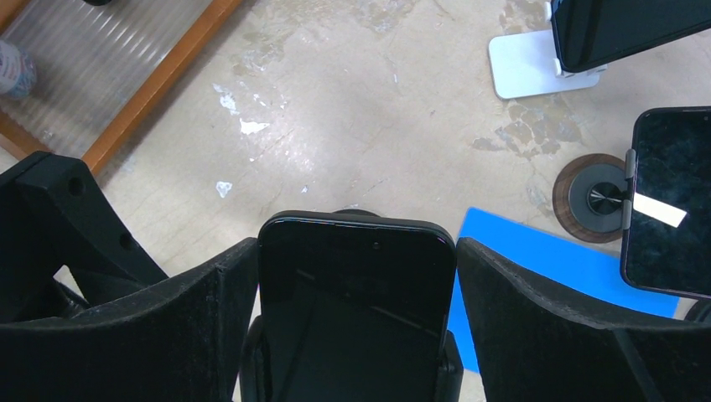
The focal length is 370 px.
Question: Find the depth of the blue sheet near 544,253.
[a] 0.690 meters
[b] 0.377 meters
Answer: [b]

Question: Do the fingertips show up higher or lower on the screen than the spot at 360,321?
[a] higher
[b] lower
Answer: [a]

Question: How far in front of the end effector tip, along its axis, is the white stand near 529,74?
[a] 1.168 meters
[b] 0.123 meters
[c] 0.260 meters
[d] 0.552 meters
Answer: [c]

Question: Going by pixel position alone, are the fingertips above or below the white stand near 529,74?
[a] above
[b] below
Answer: [b]

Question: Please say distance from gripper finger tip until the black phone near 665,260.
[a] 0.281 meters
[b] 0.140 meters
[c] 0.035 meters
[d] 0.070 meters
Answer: [a]

